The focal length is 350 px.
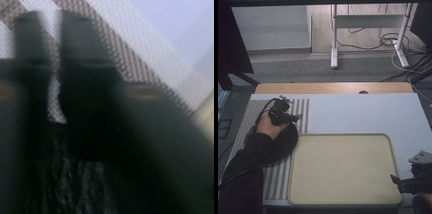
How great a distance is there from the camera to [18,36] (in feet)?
0.309

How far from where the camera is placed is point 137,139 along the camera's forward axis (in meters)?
0.070

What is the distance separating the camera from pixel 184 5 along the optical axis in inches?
6.35

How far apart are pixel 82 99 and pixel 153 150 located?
25mm

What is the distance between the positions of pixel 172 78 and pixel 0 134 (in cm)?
10.3

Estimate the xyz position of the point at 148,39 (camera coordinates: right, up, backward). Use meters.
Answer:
(0.017, 0.029, -0.153)

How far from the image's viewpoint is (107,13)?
0.148 meters

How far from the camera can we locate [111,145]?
3.32 inches

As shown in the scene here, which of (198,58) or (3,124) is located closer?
(3,124)

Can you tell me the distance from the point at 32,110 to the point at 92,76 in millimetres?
17

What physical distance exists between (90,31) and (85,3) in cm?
5.2

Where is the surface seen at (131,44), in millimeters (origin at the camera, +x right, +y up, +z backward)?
(9, 26, -150)

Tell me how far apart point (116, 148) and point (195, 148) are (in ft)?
0.062

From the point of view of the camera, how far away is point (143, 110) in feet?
0.251

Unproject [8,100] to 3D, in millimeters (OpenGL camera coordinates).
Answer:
(-21, 1, -74)

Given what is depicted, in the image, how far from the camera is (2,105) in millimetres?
72

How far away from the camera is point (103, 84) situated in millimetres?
85

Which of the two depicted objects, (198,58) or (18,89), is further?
(198,58)

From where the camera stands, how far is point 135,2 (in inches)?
6.05
